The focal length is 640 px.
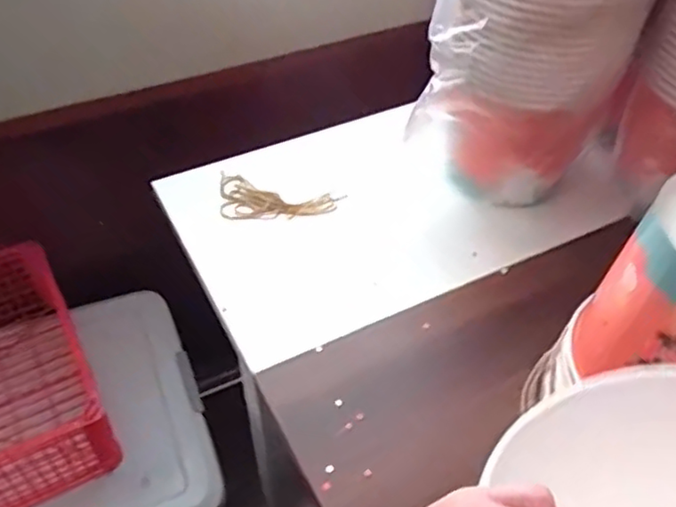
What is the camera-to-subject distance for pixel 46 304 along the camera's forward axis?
3.355ft

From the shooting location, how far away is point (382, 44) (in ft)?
3.352

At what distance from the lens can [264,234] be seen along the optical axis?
650 mm

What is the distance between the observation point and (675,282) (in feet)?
1.176

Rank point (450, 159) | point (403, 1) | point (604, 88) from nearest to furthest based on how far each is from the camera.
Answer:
point (604, 88) < point (450, 159) < point (403, 1)

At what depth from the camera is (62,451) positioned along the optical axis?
0.856m

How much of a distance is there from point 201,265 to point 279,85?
484 millimetres

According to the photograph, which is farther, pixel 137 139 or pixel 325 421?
pixel 137 139

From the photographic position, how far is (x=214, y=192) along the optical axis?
0.675 metres

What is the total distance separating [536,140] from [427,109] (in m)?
0.105

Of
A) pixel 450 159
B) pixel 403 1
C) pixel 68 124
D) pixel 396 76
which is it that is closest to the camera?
pixel 450 159

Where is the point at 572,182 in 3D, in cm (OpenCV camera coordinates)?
(25.4, -7.7, 70.0)

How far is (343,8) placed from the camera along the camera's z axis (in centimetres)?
114.3

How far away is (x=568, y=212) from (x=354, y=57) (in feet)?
1.585

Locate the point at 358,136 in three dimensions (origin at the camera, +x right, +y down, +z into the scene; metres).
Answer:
(0.025, -0.142, 0.781)

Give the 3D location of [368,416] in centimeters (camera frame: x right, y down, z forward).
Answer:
(2.4, 12.8, 50.4)

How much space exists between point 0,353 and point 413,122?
2.416ft

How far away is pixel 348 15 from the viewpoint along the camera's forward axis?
46.16 inches

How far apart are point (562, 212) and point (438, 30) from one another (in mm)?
244

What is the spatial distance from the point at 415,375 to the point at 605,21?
0.326 meters

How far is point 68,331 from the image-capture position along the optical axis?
3.424 feet

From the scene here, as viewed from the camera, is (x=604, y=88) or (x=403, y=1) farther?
(x=403, y=1)

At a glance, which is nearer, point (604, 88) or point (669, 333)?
point (669, 333)
